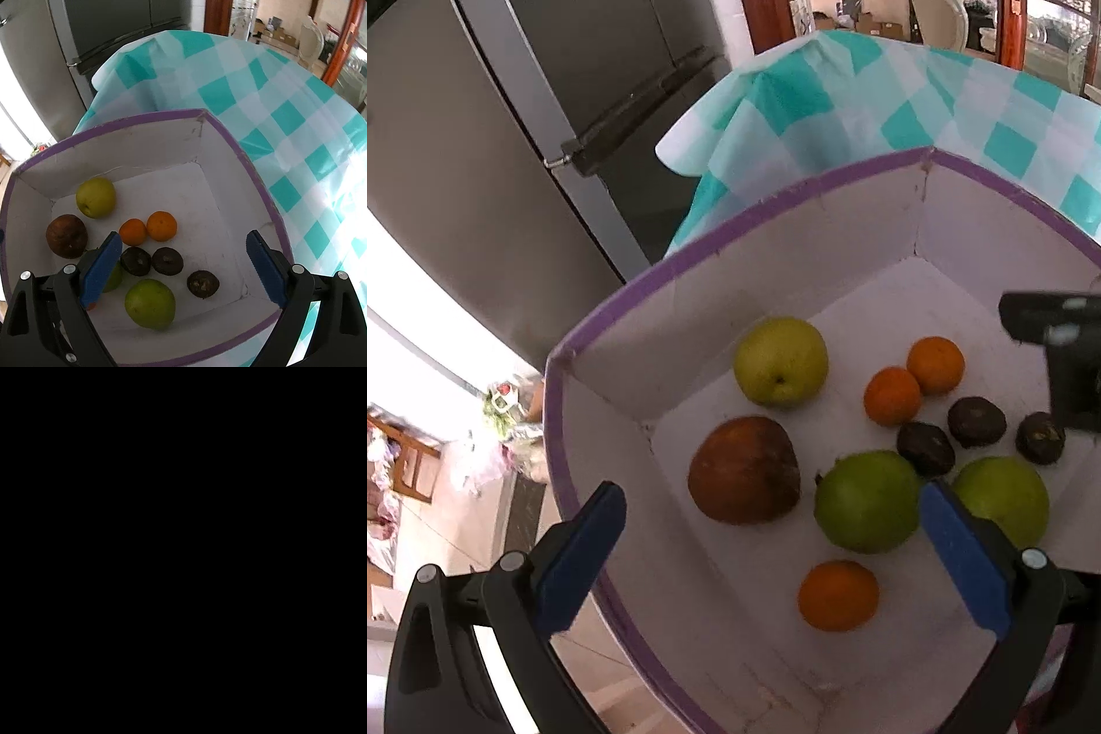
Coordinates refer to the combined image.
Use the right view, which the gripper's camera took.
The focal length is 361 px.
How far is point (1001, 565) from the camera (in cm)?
6.2
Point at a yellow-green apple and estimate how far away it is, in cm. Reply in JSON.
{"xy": [780, 362], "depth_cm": 21.8}
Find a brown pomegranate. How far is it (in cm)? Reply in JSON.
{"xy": [744, 470], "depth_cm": 18.3}
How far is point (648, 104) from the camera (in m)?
0.43
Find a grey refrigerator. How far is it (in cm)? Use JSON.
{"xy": [514, 147], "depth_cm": 29.6}
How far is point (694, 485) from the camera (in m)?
0.19
